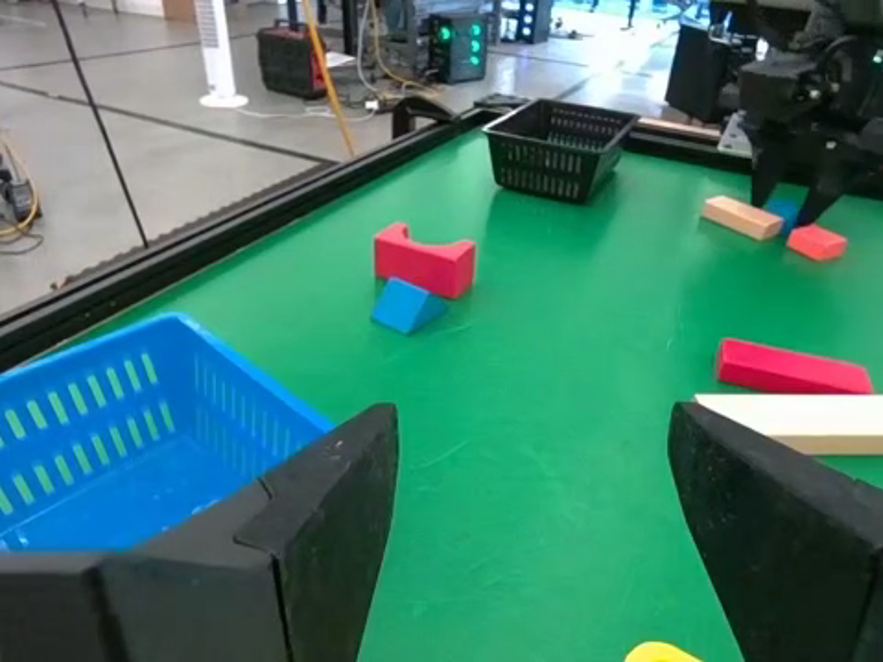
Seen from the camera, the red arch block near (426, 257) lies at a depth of 37.6 centimeters.
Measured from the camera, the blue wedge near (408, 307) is 35.3 centimeters away.
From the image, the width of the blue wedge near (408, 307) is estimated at 3.5 centimeters.
